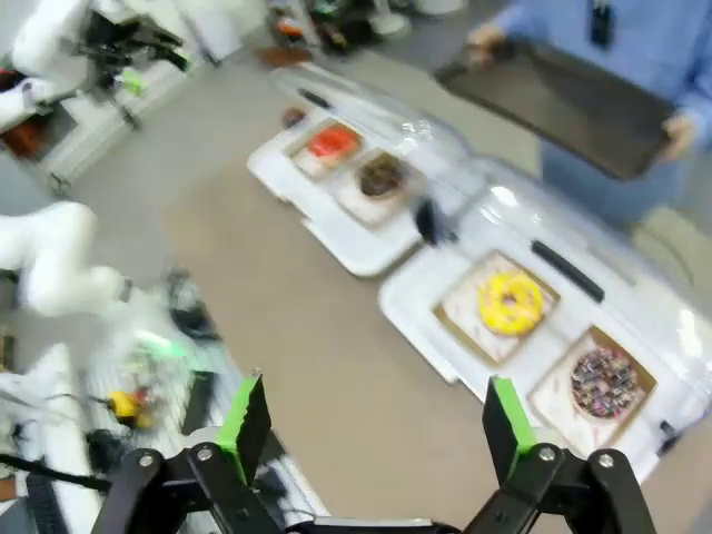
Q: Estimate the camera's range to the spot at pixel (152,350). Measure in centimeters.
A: 85.5
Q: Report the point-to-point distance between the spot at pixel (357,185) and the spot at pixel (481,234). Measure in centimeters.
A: 25.5
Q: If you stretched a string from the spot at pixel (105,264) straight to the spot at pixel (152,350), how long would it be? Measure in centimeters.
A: 196.3
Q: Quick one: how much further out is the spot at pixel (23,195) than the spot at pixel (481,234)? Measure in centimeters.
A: 217.7
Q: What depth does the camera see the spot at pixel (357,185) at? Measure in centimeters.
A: 74.8
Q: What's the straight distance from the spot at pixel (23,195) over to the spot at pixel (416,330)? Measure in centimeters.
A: 400.8
